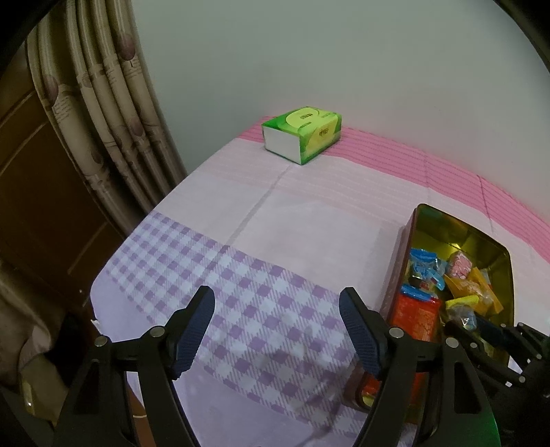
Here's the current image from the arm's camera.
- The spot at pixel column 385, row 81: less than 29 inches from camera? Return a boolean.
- True
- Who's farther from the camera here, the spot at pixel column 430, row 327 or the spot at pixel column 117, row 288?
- The spot at pixel column 117, row 288.
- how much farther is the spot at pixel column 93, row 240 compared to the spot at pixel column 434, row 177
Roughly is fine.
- 15 inches.
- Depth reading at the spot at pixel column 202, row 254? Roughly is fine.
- 10 inches.
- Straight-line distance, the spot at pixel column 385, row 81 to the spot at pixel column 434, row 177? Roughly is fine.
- 9 inches.
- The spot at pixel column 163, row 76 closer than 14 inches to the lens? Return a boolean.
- False
